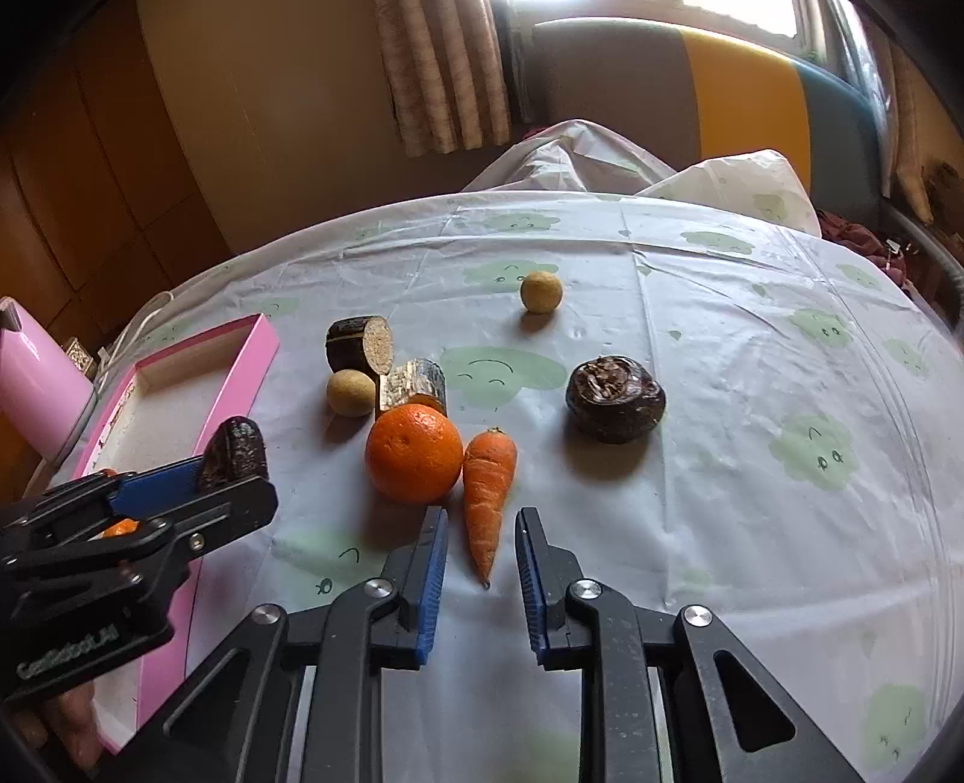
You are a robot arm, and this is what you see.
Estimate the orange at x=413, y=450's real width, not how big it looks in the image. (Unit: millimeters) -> 37 mm
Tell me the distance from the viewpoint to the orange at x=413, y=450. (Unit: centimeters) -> 13.1 cm
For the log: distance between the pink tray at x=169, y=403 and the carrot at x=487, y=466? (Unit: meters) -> 0.287 m
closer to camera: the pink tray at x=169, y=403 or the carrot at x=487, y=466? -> The carrot
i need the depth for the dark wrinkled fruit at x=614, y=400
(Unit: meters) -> 0.141 m
